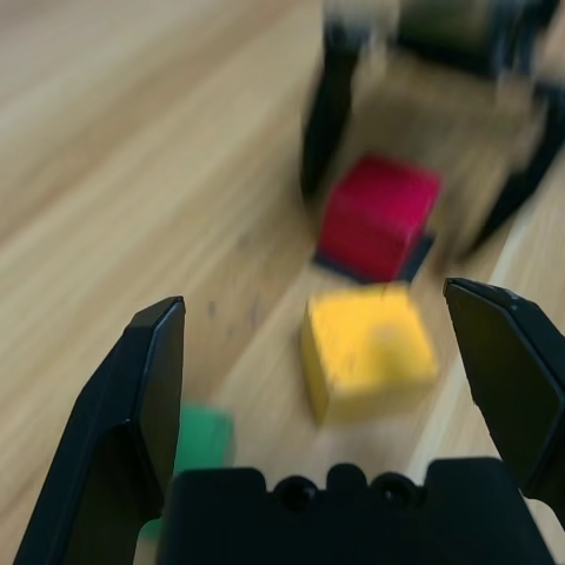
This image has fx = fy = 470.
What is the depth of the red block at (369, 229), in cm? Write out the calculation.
Real size ≈ 5.6 cm
Edge pixels: (352, 272), (398, 163)
Apparent size = √((398 - 352)² + (272 - 163)²) = 118 px
Distance = focal length × real size / apparent size = 470 × 5.6 / 118 = 22.3 cm
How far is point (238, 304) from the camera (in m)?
0.219
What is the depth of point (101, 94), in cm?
30.7
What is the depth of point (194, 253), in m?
0.235
